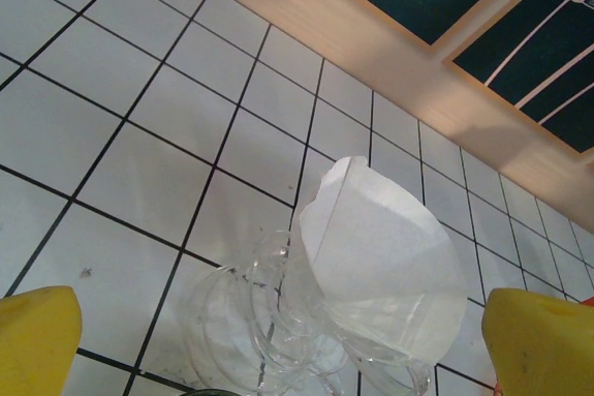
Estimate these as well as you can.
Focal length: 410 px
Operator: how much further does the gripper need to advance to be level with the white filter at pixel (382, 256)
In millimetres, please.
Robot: 128 millimetres more.
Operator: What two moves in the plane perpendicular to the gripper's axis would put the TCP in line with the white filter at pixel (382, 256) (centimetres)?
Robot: The gripper should go 6.3 centimetres right and 9.2 centimetres down.
